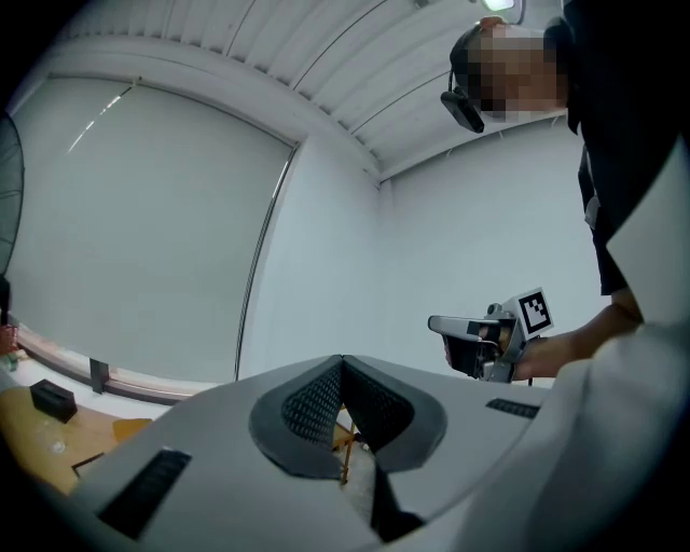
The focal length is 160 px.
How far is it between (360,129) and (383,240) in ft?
4.60

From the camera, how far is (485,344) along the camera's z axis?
0.18 m

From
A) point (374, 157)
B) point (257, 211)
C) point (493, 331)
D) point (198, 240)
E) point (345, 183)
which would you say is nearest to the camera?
point (493, 331)

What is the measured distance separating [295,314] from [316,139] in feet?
5.53

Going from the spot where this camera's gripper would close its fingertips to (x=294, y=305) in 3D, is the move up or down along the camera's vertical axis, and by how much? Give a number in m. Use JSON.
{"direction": "down", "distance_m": 0.126}

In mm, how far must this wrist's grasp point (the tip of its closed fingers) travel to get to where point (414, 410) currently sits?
64

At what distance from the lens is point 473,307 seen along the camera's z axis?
1037mm

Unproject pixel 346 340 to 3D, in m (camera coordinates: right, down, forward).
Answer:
(0.014, 0.492, 1.220)

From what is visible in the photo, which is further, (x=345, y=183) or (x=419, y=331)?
(x=345, y=183)

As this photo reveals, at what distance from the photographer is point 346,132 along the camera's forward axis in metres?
1.57

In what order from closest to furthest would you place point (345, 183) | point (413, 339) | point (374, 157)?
point (413, 339) → point (345, 183) → point (374, 157)

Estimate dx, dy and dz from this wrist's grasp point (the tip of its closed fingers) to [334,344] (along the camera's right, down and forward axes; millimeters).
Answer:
(-81, 440, 1028)

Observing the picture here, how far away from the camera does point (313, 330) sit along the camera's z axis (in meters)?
1.04

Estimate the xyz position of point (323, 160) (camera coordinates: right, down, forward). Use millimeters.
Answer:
(-203, -1146, 1385)

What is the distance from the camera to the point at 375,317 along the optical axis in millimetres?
1508

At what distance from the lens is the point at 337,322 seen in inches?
46.94

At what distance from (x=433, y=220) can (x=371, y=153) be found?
1.28 metres

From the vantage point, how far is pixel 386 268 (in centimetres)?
168.6

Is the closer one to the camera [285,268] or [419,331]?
[285,268]

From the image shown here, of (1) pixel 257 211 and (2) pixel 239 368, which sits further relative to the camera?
(1) pixel 257 211

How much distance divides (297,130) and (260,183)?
77.9cm

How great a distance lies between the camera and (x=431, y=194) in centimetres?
153.8

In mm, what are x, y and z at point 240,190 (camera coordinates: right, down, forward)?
(-770, -646, 1005)

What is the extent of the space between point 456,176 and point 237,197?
2.06m

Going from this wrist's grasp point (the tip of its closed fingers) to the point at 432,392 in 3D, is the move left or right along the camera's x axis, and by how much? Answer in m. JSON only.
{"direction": "right", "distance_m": 0.029}

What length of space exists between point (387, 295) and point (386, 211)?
1.02 metres

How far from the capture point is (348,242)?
1423mm
